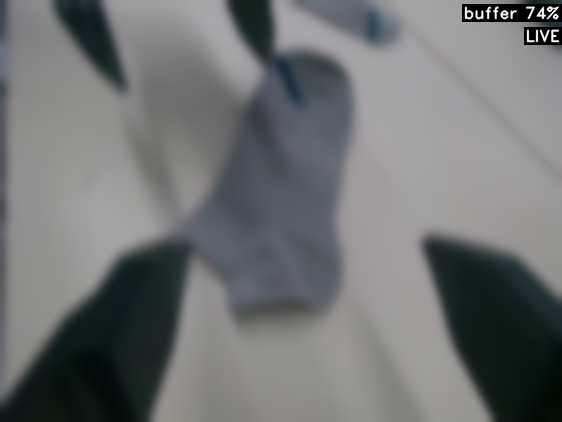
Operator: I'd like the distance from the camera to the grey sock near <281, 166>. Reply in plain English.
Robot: Around 227mm.
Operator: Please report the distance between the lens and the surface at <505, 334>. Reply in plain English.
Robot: 67mm or so.
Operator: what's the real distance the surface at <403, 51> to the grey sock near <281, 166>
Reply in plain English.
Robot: About 251mm.
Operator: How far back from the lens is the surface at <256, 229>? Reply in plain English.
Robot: 196mm.
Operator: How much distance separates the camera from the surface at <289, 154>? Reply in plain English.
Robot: That's 236mm.
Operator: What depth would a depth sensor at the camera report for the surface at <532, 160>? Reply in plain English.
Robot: 304mm from the camera.
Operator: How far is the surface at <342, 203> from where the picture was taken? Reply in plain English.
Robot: Its depth is about 230mm.
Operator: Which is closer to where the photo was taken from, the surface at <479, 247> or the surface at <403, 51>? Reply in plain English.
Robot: Looks like the surface at <479, 247>.
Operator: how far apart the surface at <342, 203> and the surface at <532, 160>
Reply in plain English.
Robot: It's about 203mm.
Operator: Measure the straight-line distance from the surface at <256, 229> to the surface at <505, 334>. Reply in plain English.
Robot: roughly 142mm
